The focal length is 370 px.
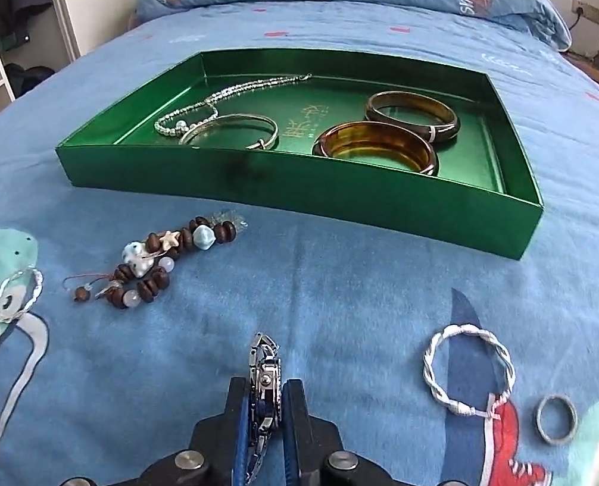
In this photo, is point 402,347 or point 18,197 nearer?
point 402,347

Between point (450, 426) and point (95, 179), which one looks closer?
point (450, 426)

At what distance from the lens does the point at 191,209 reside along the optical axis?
0.20 meters

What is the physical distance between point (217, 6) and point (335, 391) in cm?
129.5

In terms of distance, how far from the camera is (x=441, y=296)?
0.15 meters

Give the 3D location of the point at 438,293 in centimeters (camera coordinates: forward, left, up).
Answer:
(15.0, -6.1, -2.0)

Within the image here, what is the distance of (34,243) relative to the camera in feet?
0.64

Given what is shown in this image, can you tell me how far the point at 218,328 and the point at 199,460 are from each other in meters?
0.08

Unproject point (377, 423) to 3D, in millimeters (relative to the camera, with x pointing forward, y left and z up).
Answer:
(114, -28, -61)

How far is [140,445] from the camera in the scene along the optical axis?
4.40 inches

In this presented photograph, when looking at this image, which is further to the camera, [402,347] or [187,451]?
[402,347]

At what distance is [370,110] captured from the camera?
25.5cm

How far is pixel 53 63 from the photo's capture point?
3.881 feet

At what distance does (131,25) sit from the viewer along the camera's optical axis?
1.19 metres

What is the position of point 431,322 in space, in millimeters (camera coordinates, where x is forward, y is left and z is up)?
(140, -54, -31)

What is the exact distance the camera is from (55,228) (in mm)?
204

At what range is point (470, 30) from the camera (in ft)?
2.39

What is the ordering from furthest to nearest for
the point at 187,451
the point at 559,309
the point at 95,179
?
the point at 95,179, the point at 559,309, the point at 187,451

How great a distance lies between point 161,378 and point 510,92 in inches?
18.38

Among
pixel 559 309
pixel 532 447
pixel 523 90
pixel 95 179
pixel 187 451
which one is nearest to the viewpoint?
pixel 187 451

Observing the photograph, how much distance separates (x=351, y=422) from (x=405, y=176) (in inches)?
4.15

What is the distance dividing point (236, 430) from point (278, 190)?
0.13 metres

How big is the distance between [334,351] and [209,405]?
0.05m
